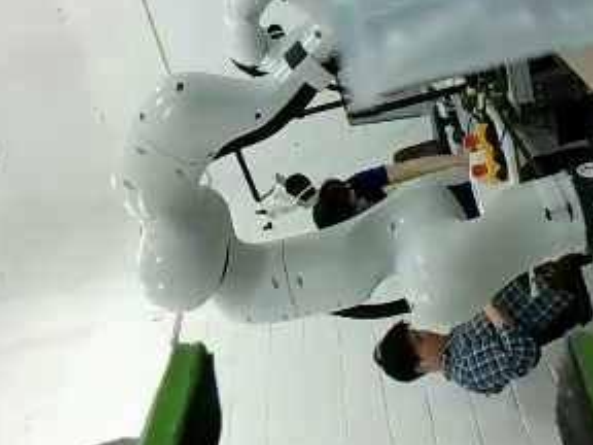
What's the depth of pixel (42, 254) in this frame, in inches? 187.2 inches
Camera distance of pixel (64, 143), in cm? 470.5 centimeters
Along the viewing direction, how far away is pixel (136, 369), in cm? 365.8 centimeters
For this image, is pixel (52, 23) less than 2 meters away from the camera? no
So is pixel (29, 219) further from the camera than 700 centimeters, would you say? no
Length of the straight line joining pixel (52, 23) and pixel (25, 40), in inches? 7.9 inches
